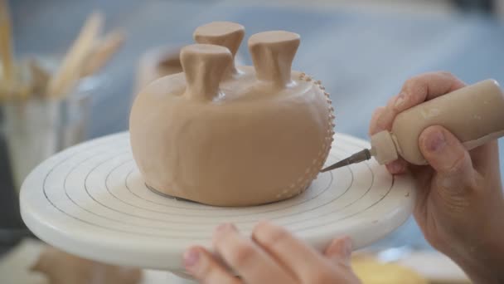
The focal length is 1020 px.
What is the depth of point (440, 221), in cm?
81.7
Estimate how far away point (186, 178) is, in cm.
68.5
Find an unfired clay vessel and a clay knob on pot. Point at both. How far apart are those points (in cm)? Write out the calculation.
Unfired clay vessel: pixel (233, 122), depth ~ 67.1 cm
Clay knob on pot: pixel (204, 69), depth ~ 66.3 cm
Offset across the image ~ 3.9 cm
Depth offset = 67.1 - 66.3 = 0.8 cm
Total distance = sqrt(offset across the image**2 + depth offset**2) = sqrt(3.9**2 + 0.8**2) = 4.0 cm
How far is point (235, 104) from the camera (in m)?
0.68
